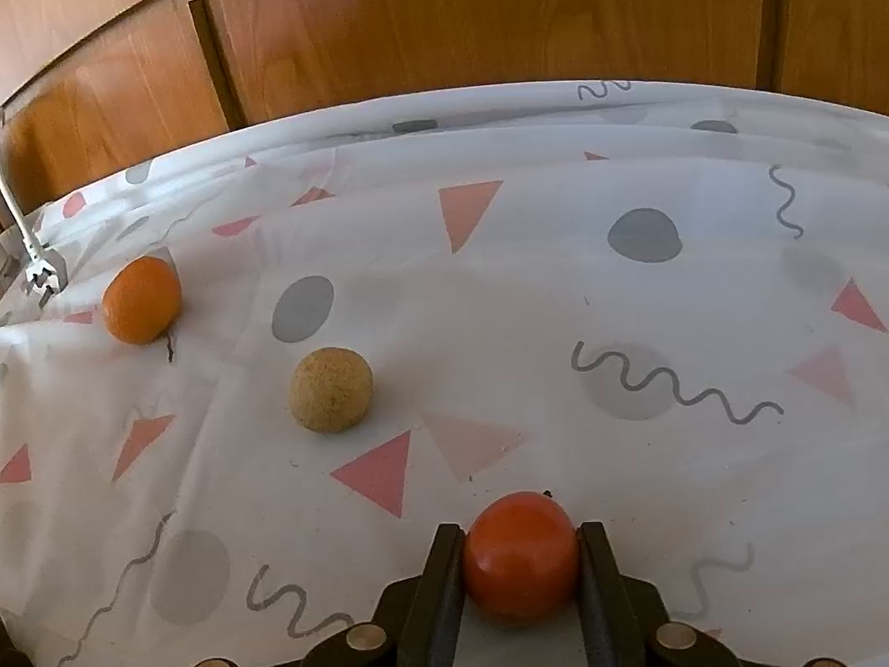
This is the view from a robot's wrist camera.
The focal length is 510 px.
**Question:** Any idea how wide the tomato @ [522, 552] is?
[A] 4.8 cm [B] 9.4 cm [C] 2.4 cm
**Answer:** C

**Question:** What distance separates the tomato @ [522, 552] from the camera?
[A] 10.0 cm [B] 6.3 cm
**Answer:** A

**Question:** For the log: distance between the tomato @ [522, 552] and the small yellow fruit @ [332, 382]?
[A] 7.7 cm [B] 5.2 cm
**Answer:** A

